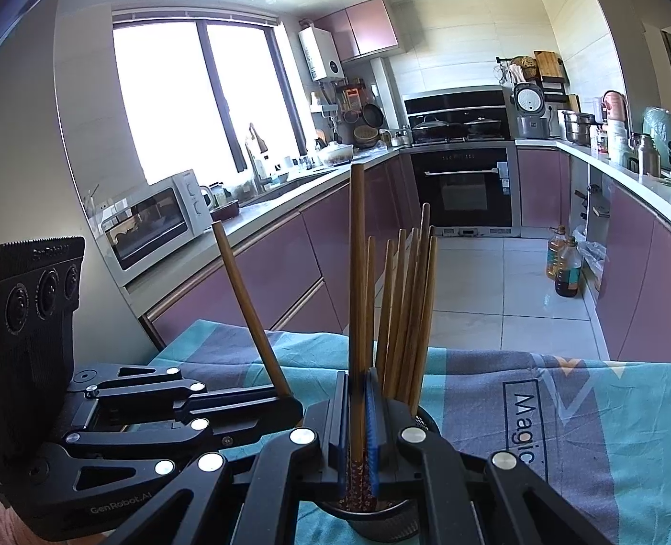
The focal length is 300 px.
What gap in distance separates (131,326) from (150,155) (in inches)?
42.88

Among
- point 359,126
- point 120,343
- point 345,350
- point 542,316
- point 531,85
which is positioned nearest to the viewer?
point 345,350

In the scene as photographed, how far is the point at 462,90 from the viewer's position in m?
1.93

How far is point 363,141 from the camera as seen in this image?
243.9cm

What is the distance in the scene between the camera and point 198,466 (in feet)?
0.19

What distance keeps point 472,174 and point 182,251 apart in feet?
6.42

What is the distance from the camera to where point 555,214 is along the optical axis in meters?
1.71

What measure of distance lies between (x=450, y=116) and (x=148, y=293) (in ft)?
7.75

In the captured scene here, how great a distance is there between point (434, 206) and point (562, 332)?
1430mm

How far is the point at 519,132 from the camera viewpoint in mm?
1730

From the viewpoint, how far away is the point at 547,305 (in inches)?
49.37

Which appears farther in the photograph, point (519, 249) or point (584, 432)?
point (519, 249)

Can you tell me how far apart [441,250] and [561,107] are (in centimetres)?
166.4

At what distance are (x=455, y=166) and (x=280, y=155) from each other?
1252 mm

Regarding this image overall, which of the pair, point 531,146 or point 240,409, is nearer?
point 240,409

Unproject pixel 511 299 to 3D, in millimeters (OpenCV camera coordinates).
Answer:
(960, 127, 1394)

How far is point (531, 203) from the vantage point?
1786mm

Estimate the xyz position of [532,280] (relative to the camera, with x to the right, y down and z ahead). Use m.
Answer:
(1.177, 0.014, 1.482)

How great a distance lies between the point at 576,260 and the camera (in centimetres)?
117.8

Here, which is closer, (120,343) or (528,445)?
(528,445)

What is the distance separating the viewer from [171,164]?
1.28 metres

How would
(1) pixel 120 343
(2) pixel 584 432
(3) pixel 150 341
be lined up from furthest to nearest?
1. (3) pixel 150 341
2. (1) pixel 120 343
3. (2) pixel 584 432

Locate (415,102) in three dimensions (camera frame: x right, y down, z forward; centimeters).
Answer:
(66.4, -151.8, 219.9)
